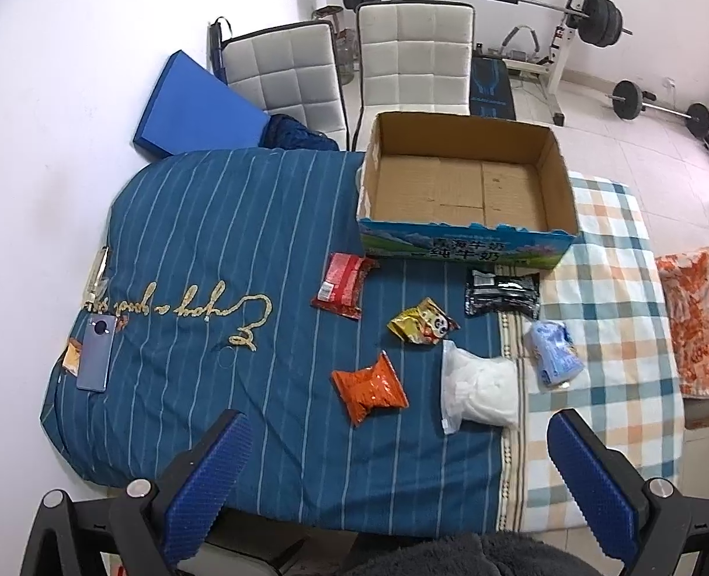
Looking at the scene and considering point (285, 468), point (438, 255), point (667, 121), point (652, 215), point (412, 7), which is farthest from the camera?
point (667, 121)

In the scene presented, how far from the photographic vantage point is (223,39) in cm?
91.6

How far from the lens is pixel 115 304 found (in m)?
0.621

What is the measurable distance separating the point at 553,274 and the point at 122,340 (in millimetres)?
806

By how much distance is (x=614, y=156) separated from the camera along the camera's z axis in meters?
1.592

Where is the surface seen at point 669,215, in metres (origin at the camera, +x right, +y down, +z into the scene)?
(1.730, -0.444, 1.396)

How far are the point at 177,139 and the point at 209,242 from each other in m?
0.389

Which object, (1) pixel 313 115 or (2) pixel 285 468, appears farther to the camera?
(1) pixel 313 115

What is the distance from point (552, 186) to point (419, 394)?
439 millimetres

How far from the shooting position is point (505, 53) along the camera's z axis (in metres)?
1.831

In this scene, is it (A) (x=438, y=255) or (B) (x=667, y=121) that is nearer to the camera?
(A) (x=438, y=255)

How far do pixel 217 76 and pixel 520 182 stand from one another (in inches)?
38.46

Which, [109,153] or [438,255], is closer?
[438,255]

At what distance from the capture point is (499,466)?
0.436 metres

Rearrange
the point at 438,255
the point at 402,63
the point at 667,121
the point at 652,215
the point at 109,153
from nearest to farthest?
1. the point at 438,255
2. the point at 109,153
3. the point at 402,63
4. the point at 652,215
5. the point at 667,121

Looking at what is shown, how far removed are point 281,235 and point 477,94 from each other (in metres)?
1.529

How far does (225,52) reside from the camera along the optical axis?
93.3 cm

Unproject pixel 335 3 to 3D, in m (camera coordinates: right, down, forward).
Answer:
(-0.185, -1.783, 1.733)

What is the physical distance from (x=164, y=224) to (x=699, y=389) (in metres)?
1.208

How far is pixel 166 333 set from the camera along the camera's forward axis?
1.926ft

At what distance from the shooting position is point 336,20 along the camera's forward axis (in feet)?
5.494

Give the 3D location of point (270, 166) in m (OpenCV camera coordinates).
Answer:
(-0.183, -0.258, 0.720)

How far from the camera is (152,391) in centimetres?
54.5
